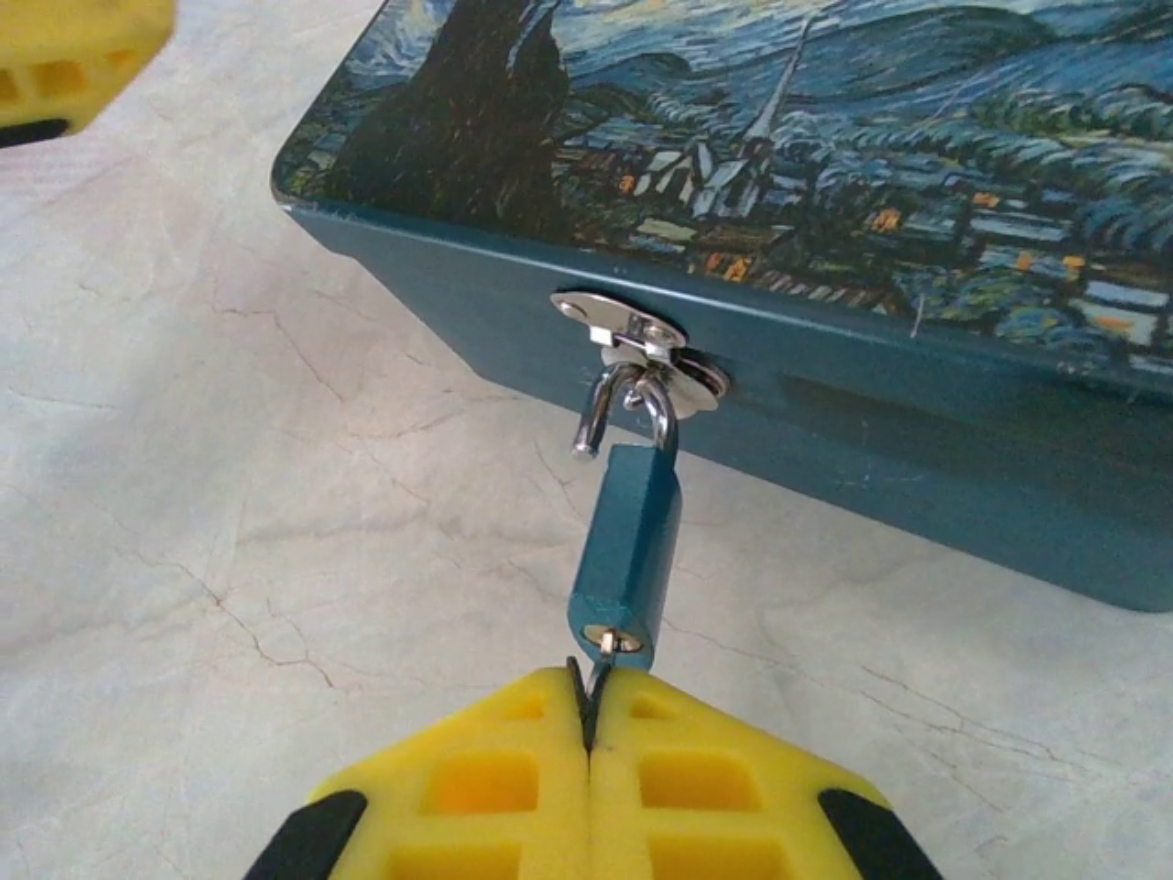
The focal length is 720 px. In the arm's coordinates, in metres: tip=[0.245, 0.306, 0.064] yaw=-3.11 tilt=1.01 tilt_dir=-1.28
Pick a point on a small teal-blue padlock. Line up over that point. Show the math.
Small teal-blue padlock: pixel (625, 567)
Spot straight below the gripper: (697, 752)
Offset right in the picture ≈ 0.009 m (measured in the arm's xy plane; from this camera angle, the point appears left of the landing spot)
Offset up in the picture ≈ 0.017 m
Picture right, in the arm's axes = (cos(yaw), sin(yaw)) = (cos(-3.11), sin(-3.11)) = (-1.000, -0.032)
Picture up, in the arm's axes = (-sin(yaw), cos(yaw)) = (0.032, -1.000)
Move = offset right × picture right + offset up × picture up = 0.009 × (-1.000, -0.032) + 0.017 × (0.032, -1.000) = (-0.008, -0.017) m
Goal = tip + move = (0.245, 0.306) + (-0.008, -0.017) = (0.237, 0.289) m
Length of the move = √((-0.008)² + (-0.017)²) = 0.019 m
Already lined up (within 0.02 m)? 0.019 < 0.02, so yes
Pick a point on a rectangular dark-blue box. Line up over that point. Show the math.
Rectangular dark-blue box: pixel (893, 209)
Spot straight below the gripper: (697, 752)
Offset right in the picture ≈ 0.049 m
Offset up in the picture ≈ 0.048 m
Picture right, in the arm's axes = (cos(yaw), sin(yaw)) = (cos(-3.11), sin(-3.11)) = (-1.000, -0.032)
Picture up, in the arm's axes = (-sin(yaw), cos(yaw)) = (0.032, -1.000)
Move = offset right × picture right + offset up × picture up = 0.049 × (-1.000, -0.032) + 0.048 × (0.032, -1.000) = (-0.047, -0.050) m
Goal = tip + move = (0.245, 0.306) + (-0.047, -0.050) = (0.198, 0.256) m
Length of the move = √((-0.047)² + (-0.050)²) = 0.069 m
Already lined up (within 0.02 m)? 0.069 ≥ 0.02, so no
